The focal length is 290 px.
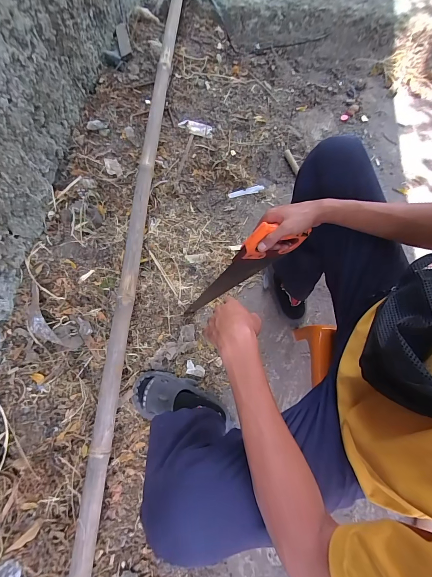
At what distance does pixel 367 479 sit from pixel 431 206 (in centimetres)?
46.4

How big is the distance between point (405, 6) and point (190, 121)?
120.9cm

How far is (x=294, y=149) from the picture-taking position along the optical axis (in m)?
1.203

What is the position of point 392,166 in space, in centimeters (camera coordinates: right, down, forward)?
(73.8, -50.7, 120.0)

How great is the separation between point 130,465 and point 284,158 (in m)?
1.219

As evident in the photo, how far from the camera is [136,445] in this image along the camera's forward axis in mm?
809

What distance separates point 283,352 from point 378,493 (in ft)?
1.662

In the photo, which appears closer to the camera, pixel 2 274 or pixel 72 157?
pixel 2 274

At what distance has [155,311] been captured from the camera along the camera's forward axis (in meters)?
0.926

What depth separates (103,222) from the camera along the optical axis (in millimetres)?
963

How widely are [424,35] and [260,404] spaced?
1924 mm

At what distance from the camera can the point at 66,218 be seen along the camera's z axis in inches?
36.47

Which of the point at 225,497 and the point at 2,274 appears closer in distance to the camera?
the point at 225,497

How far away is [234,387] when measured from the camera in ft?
1.253

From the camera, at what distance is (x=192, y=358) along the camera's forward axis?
3.009 feet

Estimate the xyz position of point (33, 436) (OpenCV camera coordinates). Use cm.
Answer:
(-50.7, 41.0, 79.8)

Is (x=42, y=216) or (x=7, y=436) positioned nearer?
(x=7, y=436)

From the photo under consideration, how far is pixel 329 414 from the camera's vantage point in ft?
1.623

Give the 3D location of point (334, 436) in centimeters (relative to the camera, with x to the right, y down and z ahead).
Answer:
(19.7, 24.7, 48.1)

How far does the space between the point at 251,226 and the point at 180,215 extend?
0.274 m

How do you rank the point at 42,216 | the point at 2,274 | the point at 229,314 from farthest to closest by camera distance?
the point at 42,216 > the point at 2,274 > the point at 229,314

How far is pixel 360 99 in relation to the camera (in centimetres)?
134.3

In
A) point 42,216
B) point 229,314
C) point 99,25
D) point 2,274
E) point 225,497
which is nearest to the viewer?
point 225,497
